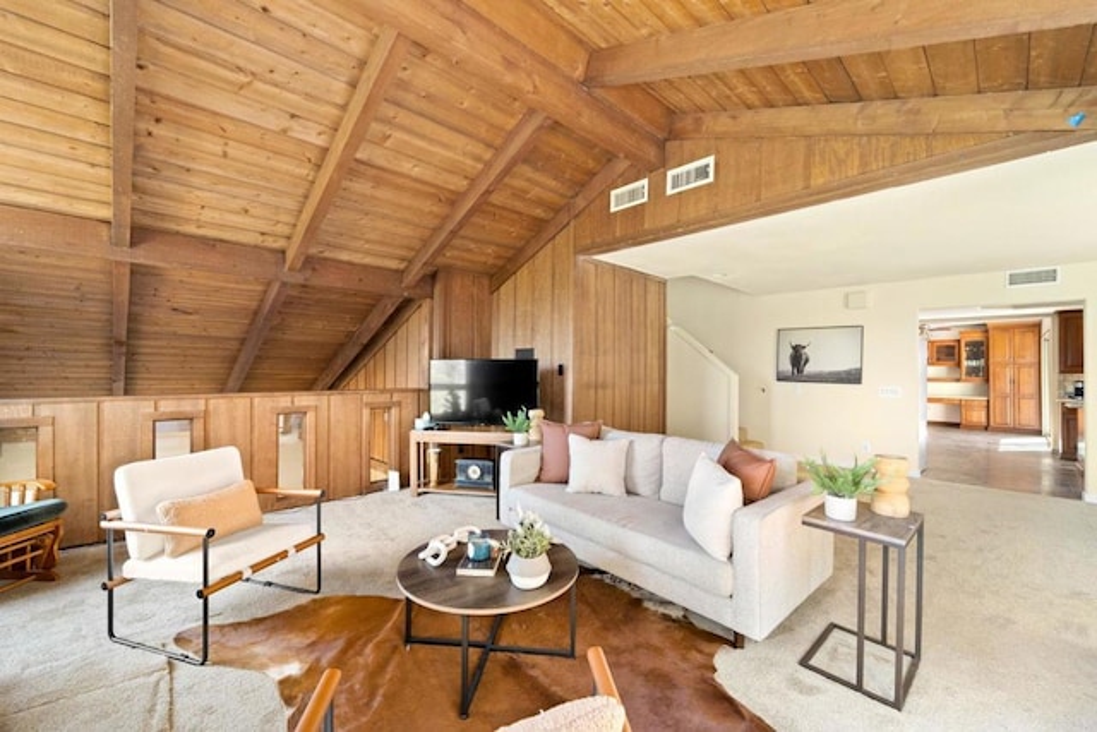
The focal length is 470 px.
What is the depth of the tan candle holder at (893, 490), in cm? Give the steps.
Opposite edges: (895, 455), (890, 517)
Actual size: about 28.0 cm
Size in the image = sqrt((895 - 890)^2 + (517 - 455)^2) = 62 px
Distance = focal length * actual size / size in the image = 470 * 28.0 / 62 = 212.3 cm
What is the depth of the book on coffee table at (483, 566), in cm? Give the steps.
Opposite edges: (458, 562), (501, 562)
Actual size: about 19.4 cm
Size in the image = 501 - 458 = 43 px
Distance = focal length * actual size / size in the image = 470 * 19.4 / 43 = 212.0 cm
